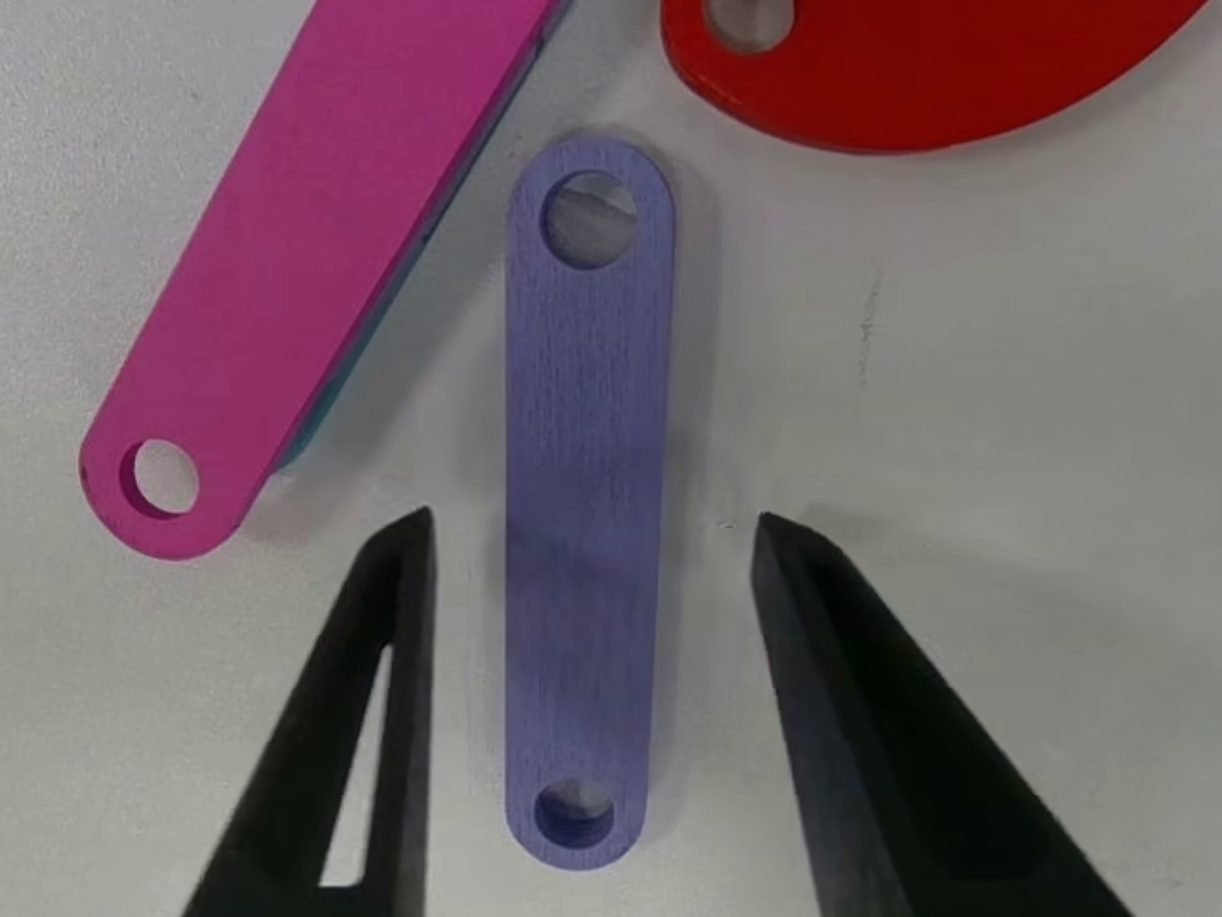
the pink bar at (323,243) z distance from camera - 5 inches.
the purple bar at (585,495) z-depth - 5 inches.
